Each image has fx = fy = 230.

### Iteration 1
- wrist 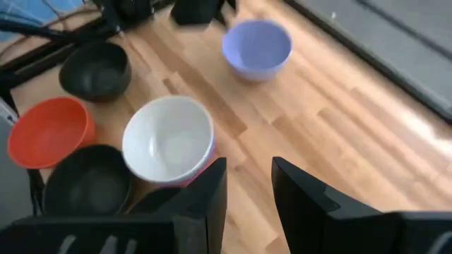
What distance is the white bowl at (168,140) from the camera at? 46 cm

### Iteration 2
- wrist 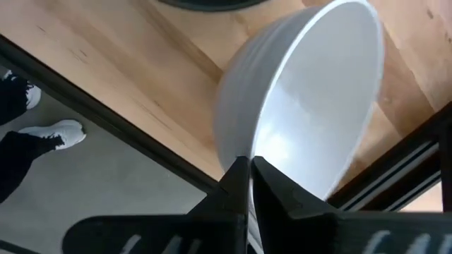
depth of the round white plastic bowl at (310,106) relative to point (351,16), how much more 5 cm
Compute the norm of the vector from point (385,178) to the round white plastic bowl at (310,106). 18 cm
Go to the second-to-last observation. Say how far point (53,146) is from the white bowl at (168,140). 25 cm
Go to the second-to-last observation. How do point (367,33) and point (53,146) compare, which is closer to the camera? point (53,146)
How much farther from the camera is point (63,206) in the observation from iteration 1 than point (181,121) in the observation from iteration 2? 17 cm
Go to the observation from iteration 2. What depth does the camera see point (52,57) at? 18 cm
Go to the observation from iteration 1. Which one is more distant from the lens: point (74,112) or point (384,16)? point (384,16)
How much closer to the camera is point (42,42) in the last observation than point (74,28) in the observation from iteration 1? 47 cm
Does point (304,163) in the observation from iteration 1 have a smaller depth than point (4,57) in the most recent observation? nope
